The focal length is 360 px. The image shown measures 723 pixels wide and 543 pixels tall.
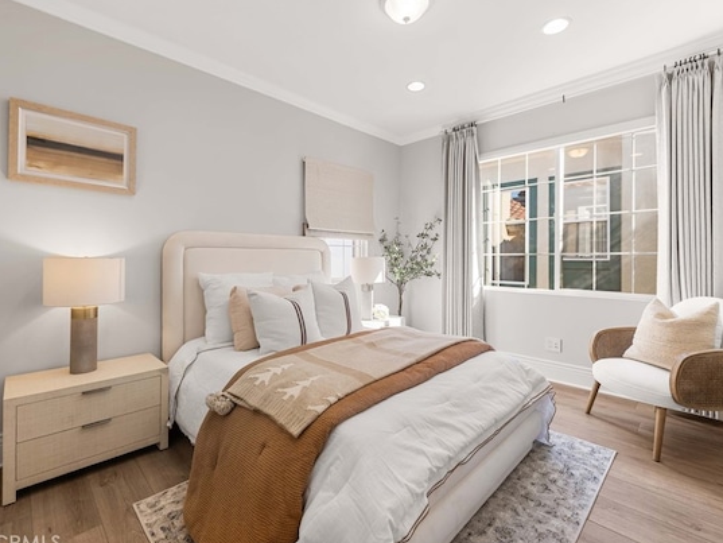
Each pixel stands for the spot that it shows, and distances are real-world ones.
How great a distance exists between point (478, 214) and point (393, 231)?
43.3 inches

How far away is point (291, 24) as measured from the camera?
239 cm

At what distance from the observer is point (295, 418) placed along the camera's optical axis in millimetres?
1366

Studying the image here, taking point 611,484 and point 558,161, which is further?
point 558,161

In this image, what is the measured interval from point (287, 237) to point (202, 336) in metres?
1.11

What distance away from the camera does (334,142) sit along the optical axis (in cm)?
382

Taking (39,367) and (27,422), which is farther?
(39,367)

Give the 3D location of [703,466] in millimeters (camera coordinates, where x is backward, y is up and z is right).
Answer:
(-2086, -1124, 1969)

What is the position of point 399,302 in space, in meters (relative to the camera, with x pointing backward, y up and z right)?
(-4.50, -0.39, 0.47)

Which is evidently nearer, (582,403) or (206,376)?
(206,376)

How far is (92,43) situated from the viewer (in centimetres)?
231

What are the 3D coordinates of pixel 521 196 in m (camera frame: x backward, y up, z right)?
(-3.81, 0.80, 1.70)

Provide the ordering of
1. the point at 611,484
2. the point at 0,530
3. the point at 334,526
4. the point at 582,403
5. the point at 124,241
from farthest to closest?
1. the point at 582,403
2. the point at 124,241
3. the point at 611,484
4. the point at 0,530
5. the point at 334,526

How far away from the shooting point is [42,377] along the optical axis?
78.9 inches

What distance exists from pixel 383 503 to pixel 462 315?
303cm

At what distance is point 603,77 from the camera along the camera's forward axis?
10.0 feet

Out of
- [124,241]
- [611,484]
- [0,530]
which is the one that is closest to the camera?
[0,530]

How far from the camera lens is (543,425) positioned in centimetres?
227

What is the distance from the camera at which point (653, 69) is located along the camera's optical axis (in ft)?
9.34

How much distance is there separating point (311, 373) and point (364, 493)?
612 millimetres

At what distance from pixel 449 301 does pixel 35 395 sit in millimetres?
3465

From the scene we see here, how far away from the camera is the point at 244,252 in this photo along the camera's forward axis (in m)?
2.95

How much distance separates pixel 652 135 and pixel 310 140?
9.95ft
